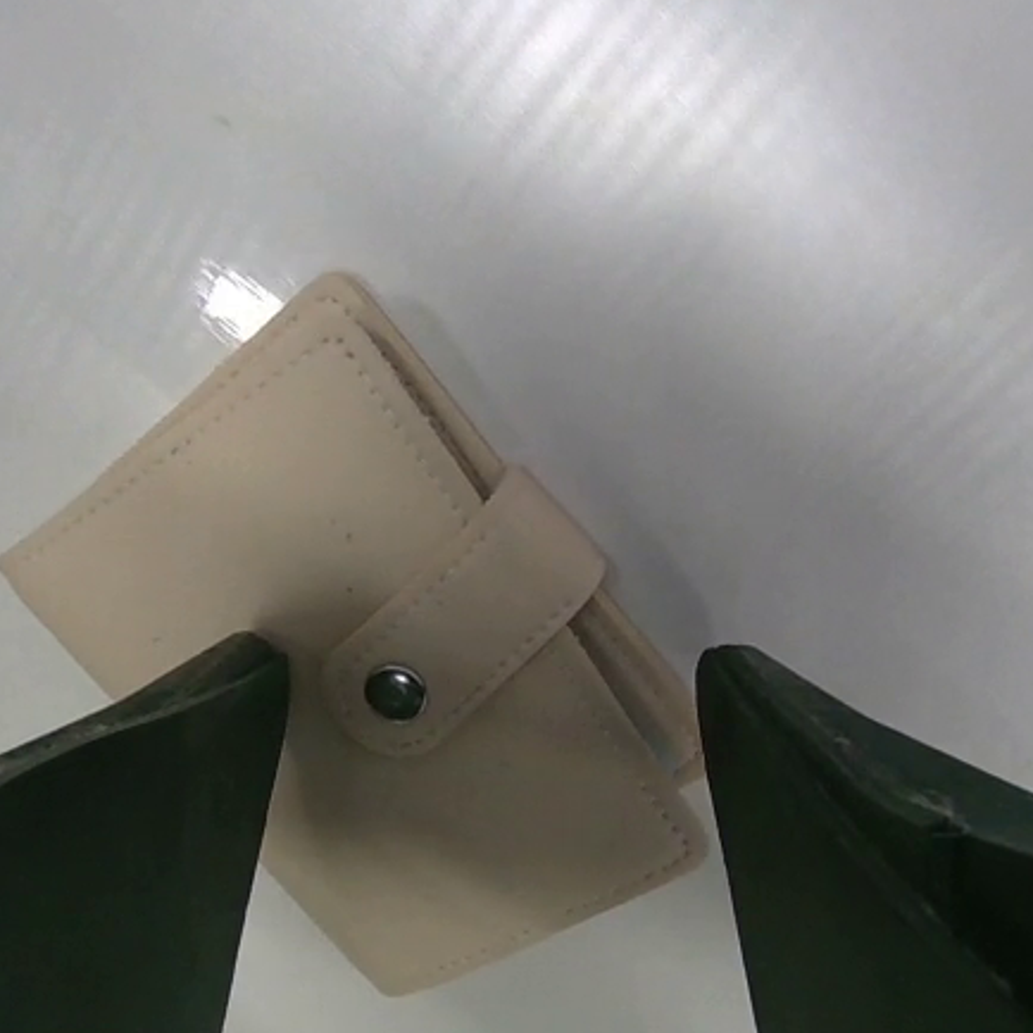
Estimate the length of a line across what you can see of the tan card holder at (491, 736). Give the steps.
Real size ≈ 10.7 cm
Opposite edges: (166, 416), (612, 905)
Apparent size = √((612 − 166)² + (905 − 416)²) = 662 px
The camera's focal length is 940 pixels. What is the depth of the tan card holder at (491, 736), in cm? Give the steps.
Distance = focal length × real size ÷ apparent size = 940 × 10.7 ÷ 662 = 15.2 cm
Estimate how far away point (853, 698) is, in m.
0.155
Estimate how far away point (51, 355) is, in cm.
15.5
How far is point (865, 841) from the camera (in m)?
0.083
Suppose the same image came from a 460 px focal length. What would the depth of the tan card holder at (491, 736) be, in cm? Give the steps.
Distance = focal length × real size ÷ apparent size = 460 × 10.7 ÷ 662 = 7.4 cm
